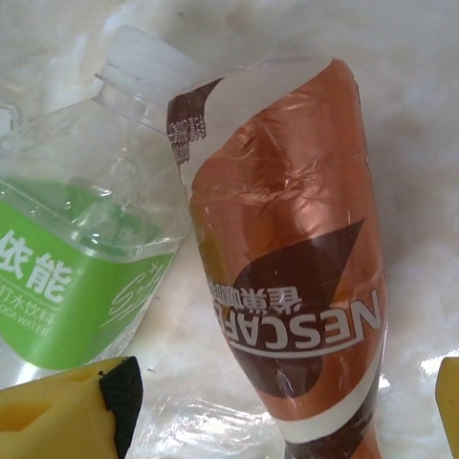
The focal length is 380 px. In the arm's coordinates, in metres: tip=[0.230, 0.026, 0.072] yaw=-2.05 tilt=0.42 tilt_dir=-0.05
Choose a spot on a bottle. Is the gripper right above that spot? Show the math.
Bottle: at (85, 224)
Where the gripper would land: (292, 365)
Gap right in the picture ~ -0.063 m
Gap up in the picture ~ 0.037 m
Picture right, in the arm's axes = (cos(yaw), sin(yaw)) = (cos(-2.05), sin(-2.05)) = (-0.461, -0.887)
Picture up, in the arm's axes = (-sin(yaw), cos(yaw)) = (0.887, -0.461)
Move = gap right * picture right + gap up * picture up = -0.063 * (-0.461, -0.887) + 0.037 * (0.887, -0.461) = (0.062, 0.039) m
Goal = tip + move = (0.230, 0.026) + (0.062, 0.039) = (0.292, 0.065) m
Distance to move = sqrt(0.062**2 + 0.039**2) = 0.073 m
Lined up (within 0.02 m)? 0.073 >= 0.02, so no
